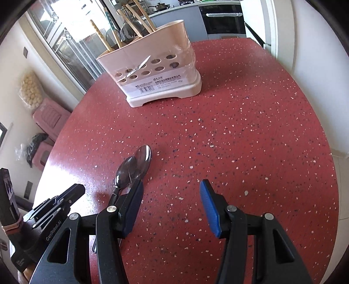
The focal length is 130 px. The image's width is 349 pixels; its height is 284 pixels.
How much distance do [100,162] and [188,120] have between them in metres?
0.169

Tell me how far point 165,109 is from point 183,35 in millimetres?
130

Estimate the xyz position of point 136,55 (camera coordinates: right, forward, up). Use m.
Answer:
(-0.050, 0.158, 0.139)

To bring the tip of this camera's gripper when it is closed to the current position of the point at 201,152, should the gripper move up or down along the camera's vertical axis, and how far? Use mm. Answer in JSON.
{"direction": "up", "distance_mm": 33}

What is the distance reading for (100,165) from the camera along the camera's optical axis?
8.50 inches

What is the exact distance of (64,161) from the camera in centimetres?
28.0

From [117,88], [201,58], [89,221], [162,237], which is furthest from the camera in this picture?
[117,88]

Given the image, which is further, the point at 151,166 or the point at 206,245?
the point at 151,166

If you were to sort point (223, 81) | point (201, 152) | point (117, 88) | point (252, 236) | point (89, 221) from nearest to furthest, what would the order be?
1. point (89, 221)
2. point (252, 236)
3. point (201, 152)
4. point (223, 81)
5. point (117, 88)

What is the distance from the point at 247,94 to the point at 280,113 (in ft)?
0.219

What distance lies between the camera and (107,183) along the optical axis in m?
0.189

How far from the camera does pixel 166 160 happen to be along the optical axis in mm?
175

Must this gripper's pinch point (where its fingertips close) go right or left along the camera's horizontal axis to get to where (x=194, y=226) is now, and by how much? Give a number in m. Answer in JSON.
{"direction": "right", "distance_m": 0.023}

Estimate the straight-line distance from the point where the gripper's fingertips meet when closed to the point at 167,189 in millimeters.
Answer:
28

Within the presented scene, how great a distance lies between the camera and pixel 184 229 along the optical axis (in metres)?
0.124

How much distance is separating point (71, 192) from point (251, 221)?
22.0 cm

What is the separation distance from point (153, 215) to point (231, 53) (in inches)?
16.38

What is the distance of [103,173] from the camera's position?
0.204m

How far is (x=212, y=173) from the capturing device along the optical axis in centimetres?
14.6

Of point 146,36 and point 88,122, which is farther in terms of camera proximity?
point 88,122

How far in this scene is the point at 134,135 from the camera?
0.221 meters

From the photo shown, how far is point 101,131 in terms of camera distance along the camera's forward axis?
0.268 meters

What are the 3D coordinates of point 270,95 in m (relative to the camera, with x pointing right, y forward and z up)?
(0.169, 0.168, 0.091)

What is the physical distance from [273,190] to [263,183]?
15 millimetres

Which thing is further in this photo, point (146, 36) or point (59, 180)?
point (59, 180)

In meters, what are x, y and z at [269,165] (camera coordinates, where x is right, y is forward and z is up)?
(0.114, 0.124, -0.018)

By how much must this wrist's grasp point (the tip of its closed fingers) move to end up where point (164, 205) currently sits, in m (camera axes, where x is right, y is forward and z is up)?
(-0.009, 0.017, -0.028)
